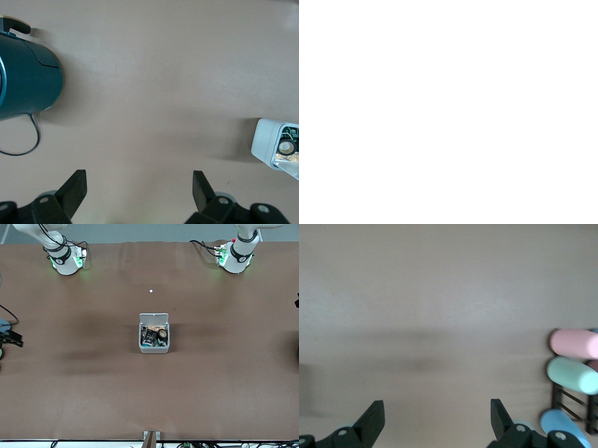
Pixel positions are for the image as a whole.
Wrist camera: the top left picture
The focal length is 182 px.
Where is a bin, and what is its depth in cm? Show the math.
Location: (269, 141)
Edge pixels: (274, 168), (282, 121)
Apparent size = sqrt((282 - 274)**2 + (168 - 121)**2) = 48 px
Actual size ~ 14.7 cm
Distance = focal length * actual size / apparent size = 182 * 14.7 / 48 = 55.7 cm
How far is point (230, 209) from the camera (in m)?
0.097
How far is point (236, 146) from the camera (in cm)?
66.6
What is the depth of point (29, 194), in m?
0.674
